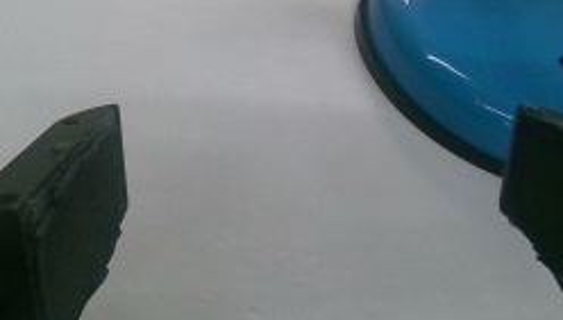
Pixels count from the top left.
Work out how far the point at (194,266) is from the camera's viewpoint. Roughly 14.1 centimeters
Given 9.3 centimeters, is the point at (198,214) nearer the camera than that? True or false? False
How far are the point at (12,39) and the point at (552,191) from each other? Roughly 17.6 centimeters
Which of the two, the point at (12,39) or the point at (237,293), is further from the camera? The point at (12,39)
Looking at this photo, what's the depth of the point at (423,153)? Roughly 18.6 centimeters
How much distance lies between the point at (198,214) and the point at (194,266), point to point? Roughly 1.7 centimeters
depth check: the point at (180,105) beyond the point at (552,191)? True or false? True
